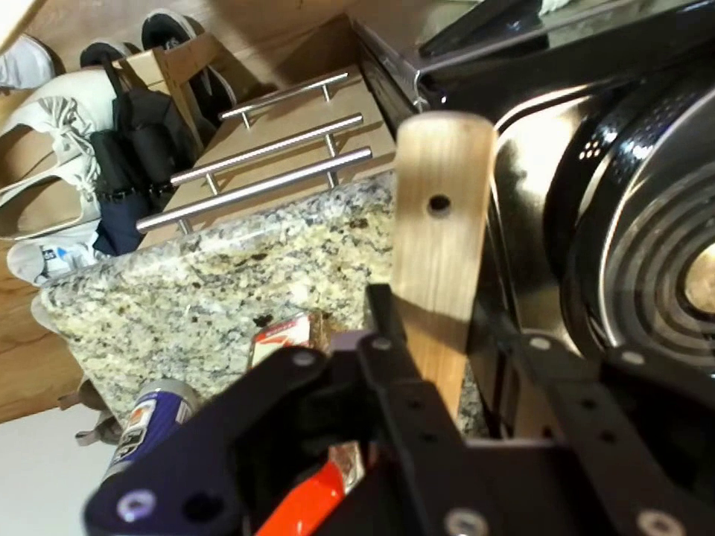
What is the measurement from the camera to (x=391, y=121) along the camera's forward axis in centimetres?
61.2

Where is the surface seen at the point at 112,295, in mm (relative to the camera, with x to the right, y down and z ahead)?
(-172, 19, 375)

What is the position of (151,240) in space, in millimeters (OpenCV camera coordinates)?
(-166, -22, 434)

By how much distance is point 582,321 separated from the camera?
332 mm

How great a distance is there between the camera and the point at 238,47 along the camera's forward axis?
1.09m

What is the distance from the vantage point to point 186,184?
1.834ft

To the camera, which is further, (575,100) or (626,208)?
(626,208)

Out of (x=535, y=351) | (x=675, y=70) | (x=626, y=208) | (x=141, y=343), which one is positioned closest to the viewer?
(x=535, y=351)

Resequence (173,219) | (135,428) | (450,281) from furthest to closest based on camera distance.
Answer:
(173,219)
(135,428)
(450,281)

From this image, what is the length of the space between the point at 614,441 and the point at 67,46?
1257mm

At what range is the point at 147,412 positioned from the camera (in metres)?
0.38

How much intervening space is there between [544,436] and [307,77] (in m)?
1.11

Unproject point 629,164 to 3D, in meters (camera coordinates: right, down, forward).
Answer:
(0.132, -0.051, 0.272)

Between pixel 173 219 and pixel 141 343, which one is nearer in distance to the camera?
pixel 141 343

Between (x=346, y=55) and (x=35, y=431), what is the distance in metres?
1.24

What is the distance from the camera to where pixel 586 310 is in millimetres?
323

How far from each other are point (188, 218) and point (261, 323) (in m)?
0.11

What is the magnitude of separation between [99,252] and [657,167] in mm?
674

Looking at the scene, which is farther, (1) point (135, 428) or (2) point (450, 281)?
(1) point (135, 428)

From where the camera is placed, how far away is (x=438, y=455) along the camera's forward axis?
0.09m

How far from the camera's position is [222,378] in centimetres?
41.3

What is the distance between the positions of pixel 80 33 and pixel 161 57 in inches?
19.74

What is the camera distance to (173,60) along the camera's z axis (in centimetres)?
77.0
